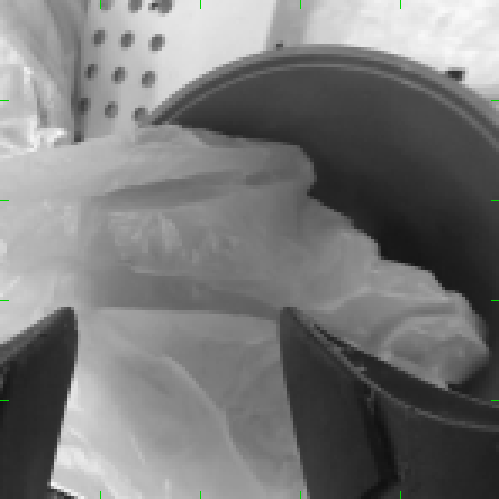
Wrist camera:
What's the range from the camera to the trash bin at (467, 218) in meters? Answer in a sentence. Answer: It's roughly 0.273 m from the lens.
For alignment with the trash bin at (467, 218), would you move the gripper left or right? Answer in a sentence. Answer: I'd say right.
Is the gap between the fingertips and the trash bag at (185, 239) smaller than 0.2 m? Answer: Yes.
